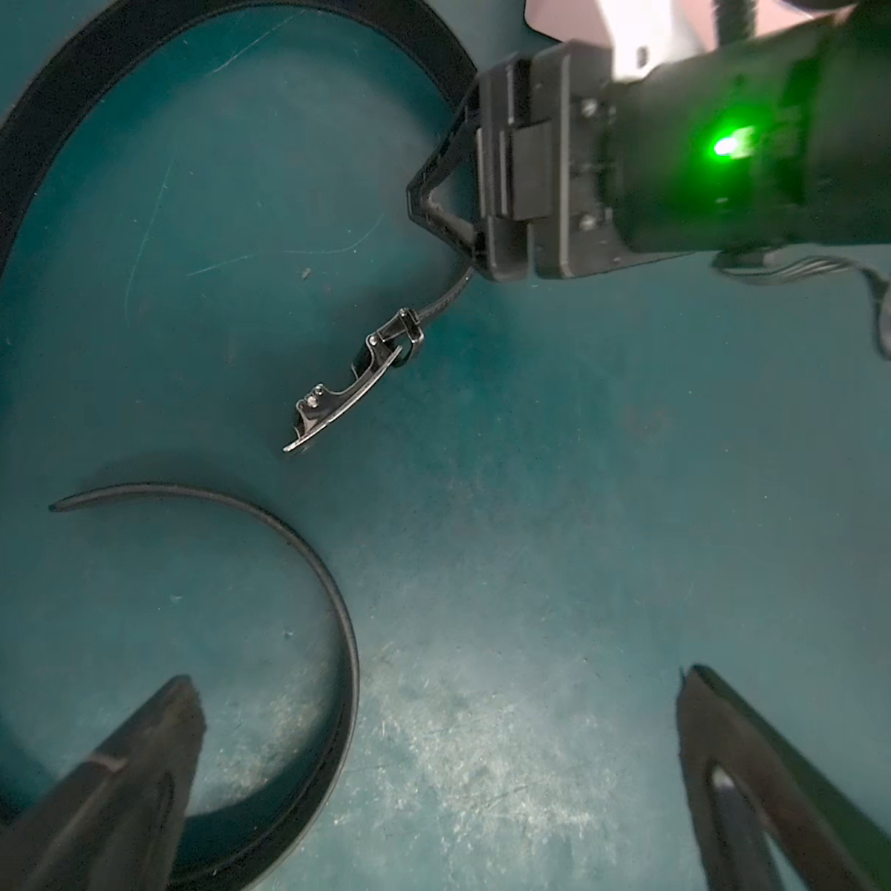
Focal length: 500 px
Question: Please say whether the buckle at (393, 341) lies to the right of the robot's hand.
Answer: No.

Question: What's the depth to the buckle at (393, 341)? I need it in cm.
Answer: 25.7

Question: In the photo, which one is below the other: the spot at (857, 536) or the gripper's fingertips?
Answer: The gripper's fingertips.

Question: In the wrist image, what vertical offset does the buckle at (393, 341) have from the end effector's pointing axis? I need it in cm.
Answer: up: 1.2

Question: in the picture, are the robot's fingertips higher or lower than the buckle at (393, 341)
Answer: Lower.

